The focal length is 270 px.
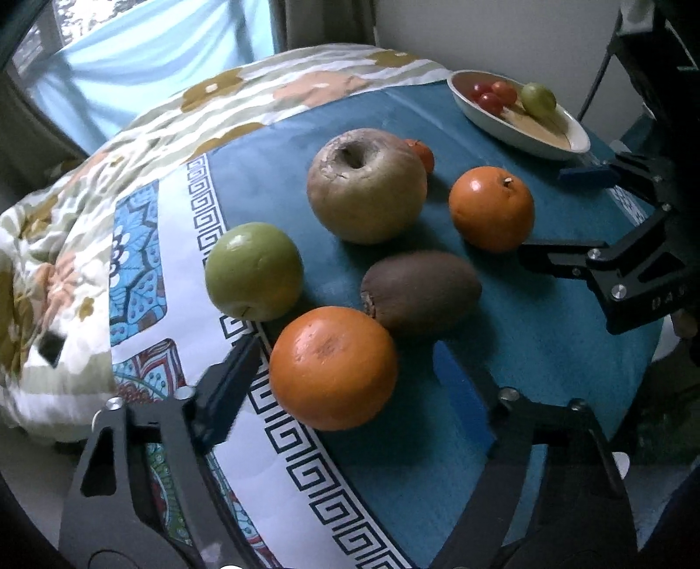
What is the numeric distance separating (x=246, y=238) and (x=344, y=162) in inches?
2.63

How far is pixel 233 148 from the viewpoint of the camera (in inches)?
9.81

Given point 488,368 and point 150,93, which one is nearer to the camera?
point 488,368

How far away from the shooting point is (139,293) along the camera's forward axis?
165 mm

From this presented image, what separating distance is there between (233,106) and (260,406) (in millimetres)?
841

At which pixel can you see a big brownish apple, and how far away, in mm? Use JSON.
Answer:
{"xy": [366, 186], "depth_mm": 130}

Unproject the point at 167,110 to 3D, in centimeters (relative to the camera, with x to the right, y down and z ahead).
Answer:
(-70.0, -60.8, 73.3)

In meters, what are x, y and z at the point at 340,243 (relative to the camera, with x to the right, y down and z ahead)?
(-0.005, -0.016, 0.180)

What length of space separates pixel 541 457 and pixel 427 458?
0.076 m

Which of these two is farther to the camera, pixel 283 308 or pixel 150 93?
pixel 150 93

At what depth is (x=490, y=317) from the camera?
14.8cm

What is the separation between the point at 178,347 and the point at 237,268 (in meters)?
0.083

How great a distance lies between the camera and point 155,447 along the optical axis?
109 millimetres

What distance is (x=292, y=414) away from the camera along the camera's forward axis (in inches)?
3.87

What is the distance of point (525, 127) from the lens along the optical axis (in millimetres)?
253

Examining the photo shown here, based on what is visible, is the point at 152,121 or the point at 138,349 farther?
the point at 152,121

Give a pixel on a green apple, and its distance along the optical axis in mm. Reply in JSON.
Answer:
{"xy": [254, 270], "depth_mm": 121}

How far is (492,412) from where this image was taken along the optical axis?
0.061 m

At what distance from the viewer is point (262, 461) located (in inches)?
4.46

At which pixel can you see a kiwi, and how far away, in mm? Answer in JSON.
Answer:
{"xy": [420, 291], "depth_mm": 123}
